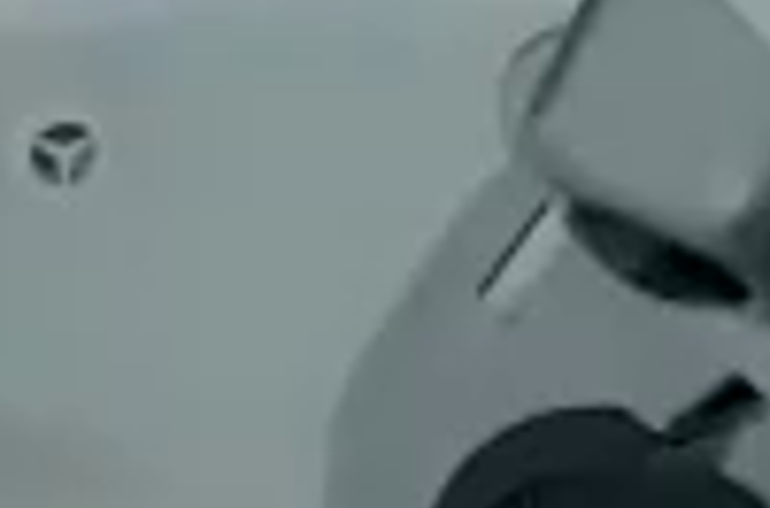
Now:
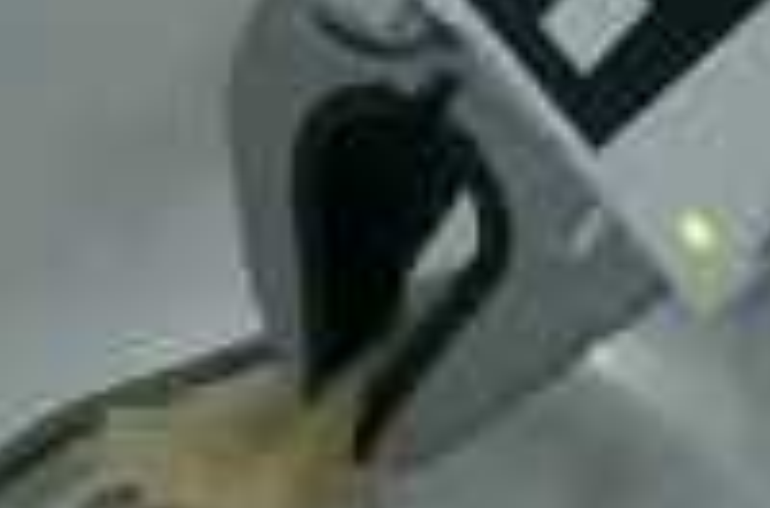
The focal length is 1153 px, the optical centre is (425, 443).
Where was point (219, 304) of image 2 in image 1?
hidden
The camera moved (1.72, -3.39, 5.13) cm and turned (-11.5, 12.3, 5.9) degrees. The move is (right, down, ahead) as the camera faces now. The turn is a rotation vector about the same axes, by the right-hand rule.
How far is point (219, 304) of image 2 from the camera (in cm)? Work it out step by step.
In image 1: hidden, so can't triangulate
Depth ~ 32.6 cm
